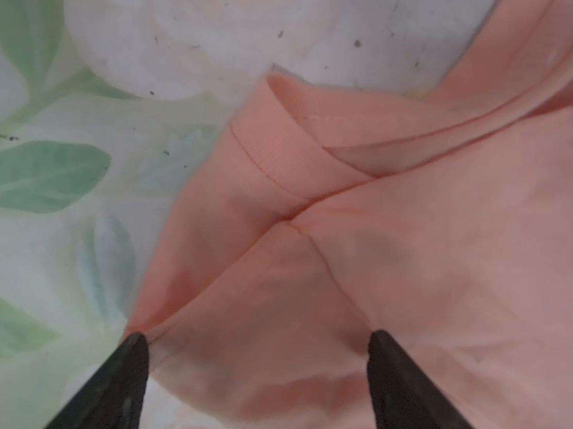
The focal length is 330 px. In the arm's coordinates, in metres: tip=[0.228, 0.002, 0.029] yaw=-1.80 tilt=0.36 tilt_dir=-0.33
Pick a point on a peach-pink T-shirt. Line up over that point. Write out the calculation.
Peach-pink T-shirt: pixel (510, 219)
Going straight down, the gripper lands at: (255, 330)
Gap right in the image ~ 0.081 m
Gap up in the image ~ 0.034 m
Image right, in the arm's axes = (cos(yaw), sin(yaw)) = (cos(-1.80), sin(-1.80)) = (-0.227, -0.974)
Image up, in the arm's axes = (-sin(yaw), cos(yaw)) = (0.974, -0.227)
Move = gap right * image right + gap up * image up = 0.081 * (-0.227, -0.974) + 0.034 * (0.974, -0.227) = (0.015, -0.087) m
Target = tip + move = (0.228, 0.002) + (0.015, -0.087) = (0.243, -0.085) m
Distance to move = sqrt(0.015**2 + (-0.087)**2) = 0.088 m
Already lined up (within 0.02 m)? 0.088 >= 0.02, so no
